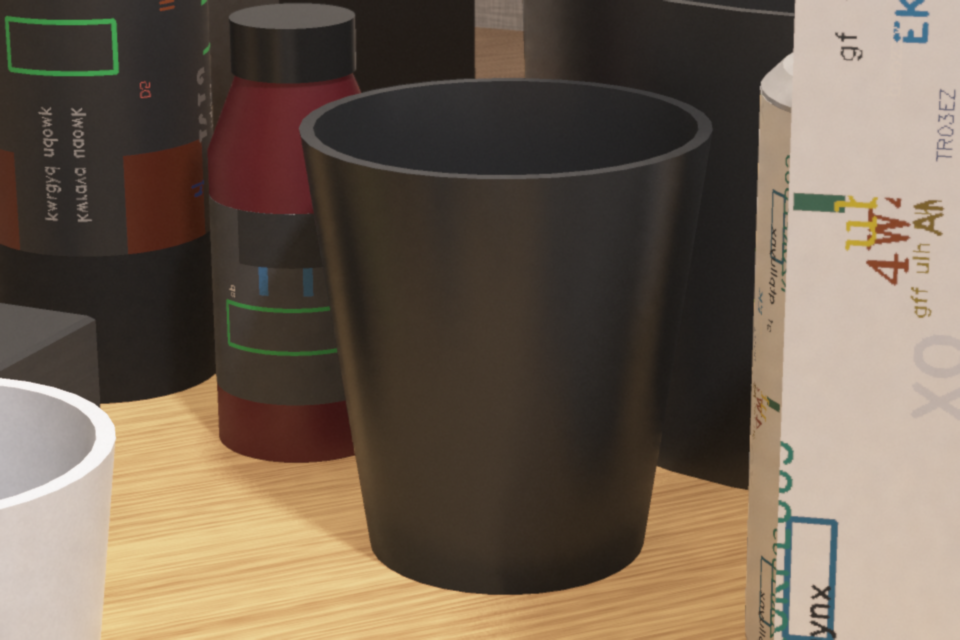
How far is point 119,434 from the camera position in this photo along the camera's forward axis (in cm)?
64.3

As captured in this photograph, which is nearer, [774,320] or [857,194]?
[857,194]

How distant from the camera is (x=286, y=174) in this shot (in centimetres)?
60.1

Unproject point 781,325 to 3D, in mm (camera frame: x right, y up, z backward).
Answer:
(57, -1, -484)

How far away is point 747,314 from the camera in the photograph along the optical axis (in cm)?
59.1

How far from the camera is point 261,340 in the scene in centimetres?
61.5

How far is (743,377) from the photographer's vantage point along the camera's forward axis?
0.597 metres

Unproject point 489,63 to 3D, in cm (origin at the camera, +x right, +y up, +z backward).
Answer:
(1.5, 41.1, -410.2)

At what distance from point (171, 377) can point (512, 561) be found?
155mm

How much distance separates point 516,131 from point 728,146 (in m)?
0.049

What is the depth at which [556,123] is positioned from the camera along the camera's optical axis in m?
0.588

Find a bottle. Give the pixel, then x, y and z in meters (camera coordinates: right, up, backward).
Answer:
[276, 238], at (-0.048, 0.019, -0.606)

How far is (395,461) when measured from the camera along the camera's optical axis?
546 mm

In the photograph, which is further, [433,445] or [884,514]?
[433,445]

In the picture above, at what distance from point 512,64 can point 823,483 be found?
12.211ft

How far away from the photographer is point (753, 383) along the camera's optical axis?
50.2 centimetres

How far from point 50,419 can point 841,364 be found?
0.437ft
